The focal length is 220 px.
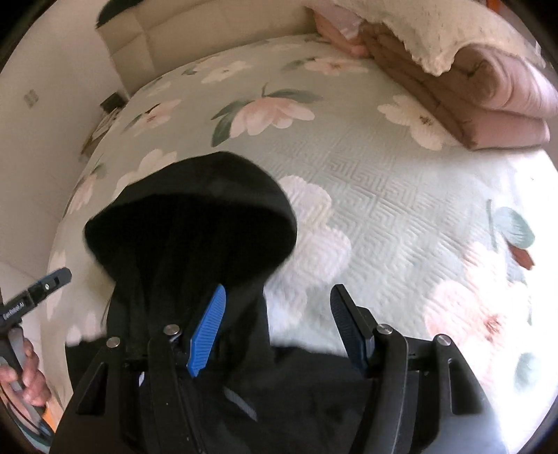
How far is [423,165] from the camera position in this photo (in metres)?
0.27

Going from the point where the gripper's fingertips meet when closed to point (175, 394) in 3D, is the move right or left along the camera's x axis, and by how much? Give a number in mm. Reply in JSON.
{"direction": "left", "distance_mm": 30}

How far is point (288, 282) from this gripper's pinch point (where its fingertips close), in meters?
0.11

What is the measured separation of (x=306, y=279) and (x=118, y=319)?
247 mm

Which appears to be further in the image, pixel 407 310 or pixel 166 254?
pixel 166 254

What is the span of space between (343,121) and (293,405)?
428mm

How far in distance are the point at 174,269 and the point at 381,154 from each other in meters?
0.33

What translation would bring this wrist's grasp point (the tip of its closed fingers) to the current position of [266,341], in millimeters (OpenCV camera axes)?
(-12, 63, 50)

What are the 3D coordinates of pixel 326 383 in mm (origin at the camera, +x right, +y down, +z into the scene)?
(43, 133, 151)

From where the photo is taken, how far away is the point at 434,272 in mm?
202

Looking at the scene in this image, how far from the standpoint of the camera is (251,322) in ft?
0.62

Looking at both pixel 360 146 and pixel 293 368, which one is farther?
pixel 360 146

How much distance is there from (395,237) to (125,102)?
5.894 feet

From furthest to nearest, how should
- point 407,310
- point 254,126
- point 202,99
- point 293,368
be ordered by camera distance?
point 202,99 → point 254,126 → point 407,310 → point 293,368

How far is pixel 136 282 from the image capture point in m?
0.22

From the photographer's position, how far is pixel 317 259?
24.1cm

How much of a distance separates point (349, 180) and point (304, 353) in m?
0.23

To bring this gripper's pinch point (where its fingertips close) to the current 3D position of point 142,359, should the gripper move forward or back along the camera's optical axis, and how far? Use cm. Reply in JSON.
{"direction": "back", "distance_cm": 7.1}

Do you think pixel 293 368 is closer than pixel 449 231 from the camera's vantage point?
Yes

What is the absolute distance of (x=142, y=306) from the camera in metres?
0.20

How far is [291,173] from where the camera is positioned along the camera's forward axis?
1.006 ft

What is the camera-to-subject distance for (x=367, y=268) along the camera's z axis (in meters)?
0.22

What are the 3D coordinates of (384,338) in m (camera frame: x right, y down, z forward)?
(0.040, 0.040, 0.066)

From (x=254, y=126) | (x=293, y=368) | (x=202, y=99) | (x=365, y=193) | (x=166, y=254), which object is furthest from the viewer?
(x=202, y=99)

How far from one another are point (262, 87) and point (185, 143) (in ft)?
0.84

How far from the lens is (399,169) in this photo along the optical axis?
0.28 meters

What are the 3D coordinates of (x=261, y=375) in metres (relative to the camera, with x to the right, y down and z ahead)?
(-0.015, 0.127, 0.160)
